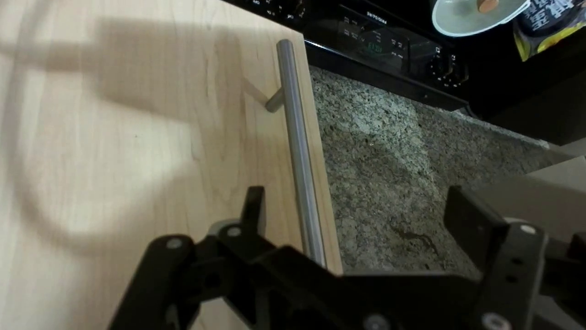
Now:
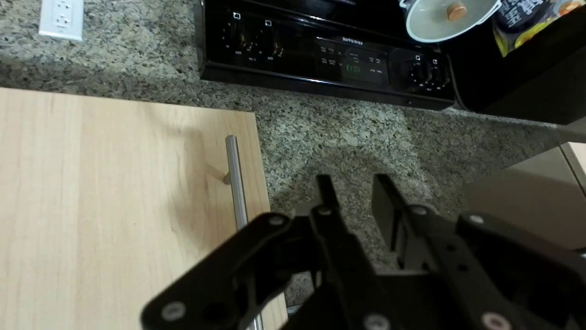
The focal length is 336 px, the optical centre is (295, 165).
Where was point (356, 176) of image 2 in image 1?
[367, 166]
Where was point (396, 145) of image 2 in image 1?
[407, 139]
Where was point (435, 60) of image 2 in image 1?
[453, 56]
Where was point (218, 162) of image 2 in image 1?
[259, 79]
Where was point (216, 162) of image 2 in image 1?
[257, 79]
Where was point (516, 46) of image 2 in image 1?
[539, 50]
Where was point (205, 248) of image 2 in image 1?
[241, 192]
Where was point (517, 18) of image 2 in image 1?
[544, 21]
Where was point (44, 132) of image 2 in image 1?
out of view
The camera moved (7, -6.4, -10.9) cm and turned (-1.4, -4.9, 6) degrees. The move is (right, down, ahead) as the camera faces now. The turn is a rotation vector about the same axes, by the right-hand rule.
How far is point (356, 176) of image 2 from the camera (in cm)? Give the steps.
In image 1: (367, 166)
Lens distortion: small
With the camera's turn undone = (367, 166) rotated by (1.4, 4.9, -6) degrees = (397, 148)
Shift in x = 397 − 356 = 41 px
Pixels from centre = 397 − 295 = 102 px
Depth = (focal length × move right − pixels from centre × move ahead) ÷ shift = (336 × 7 − 102 × (-10.9)) ÷ 41 = (2352 − (-1111.8)) ÷ 41 = 3463.8 ÷ 41 = 84.5 cm
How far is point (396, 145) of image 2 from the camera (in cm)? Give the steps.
In image 1: (407, 139)
Lens distortion: small
With the camera's turn undone = (407, 139) rotated by (1.4, 4.9, -6) degrees = (436, 116)
Shift in x = 436 − 396 = 40 px
Pixels from centre = 436 − 295 = 141 px
Depth = (focal length × move right − pixels from centre × move ahead) ÷ shift = (336 × 7 − 141 × (-10.9)) ÷ 40 = (2352 − (-1536.9)) ÷ 40 = 3888.9 ÷ 40 = 97.2 cm
